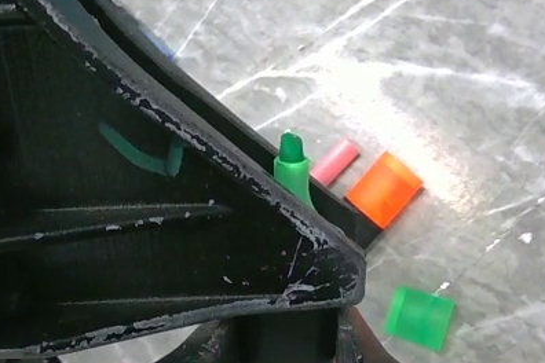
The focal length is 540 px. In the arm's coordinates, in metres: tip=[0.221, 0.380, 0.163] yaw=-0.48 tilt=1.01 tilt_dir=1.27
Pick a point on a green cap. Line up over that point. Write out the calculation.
Green cap: pixel (420, 315)
Spot straight below the gripper: (286, 318)
Offset right in the image ≈ 0.024 m
Offset up in the image ≈ 0.000 m
Image right, in the arm's axes = (cos(yaw), sin(yaw)) = (cos(-0.48), sin(-0.48)) = (0.887, -0.462)
Image up, in the arm's axes = (-sin(yaw), cos(yaw)) = (0.462, 0.887)
Move = offset right × image right + offset up × image up = 0.024 × (0.887, -0.462) + 0.000 × (0.462, 0.887) = (0.021, -0.011) m
New position = tip + move = (0.221, 0.380) + (0.021, -0.011) = (0.242, 0.369) m
Distance to move = √(0.021² + (-0.011)²) = 0.024 m
Lined up already (within 0.02 m)? 0.024 ≥ 0.02, so no
